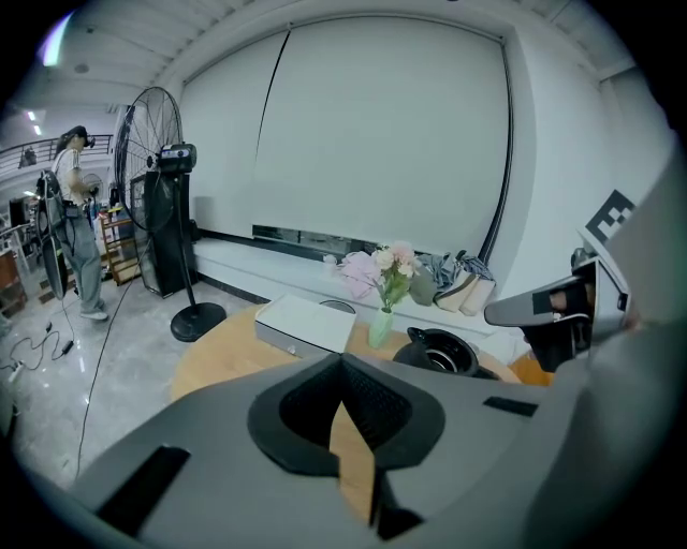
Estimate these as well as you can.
Pick the farther one: the teapot seen at column 435, row 353 or point column 344, row 337. Answer in a sentence.
Answer: Point column 344, row 337 lies farther out.
Going by depth from the camera, is point column 237, row 362 the nearer one relative to point column 327, row 268?
Answer: Yes
how much deeper in the frame is point column 305, row 149 than point column 215, row 356
(in cm) Tell me briefly.
Answer: 57.4 centimeters behind.
Please give distance of point column 237, row 362 from the teapot seen at column 435, row 353. (in cm) Answer in a sentence.
Answer: They're about 43.3 centimeters apart.
Point column 426, row 222 and point column 327, row 268: distance (cm)? Answer in a sentence.
Answer: They're about 70.3 centimeters apart.
Estimate how far point column 215, row 356 lies from point column 344, row 337 in the physical scene. (in cm) Tell me briefly.
Answer: Around 34.1 centimeters.
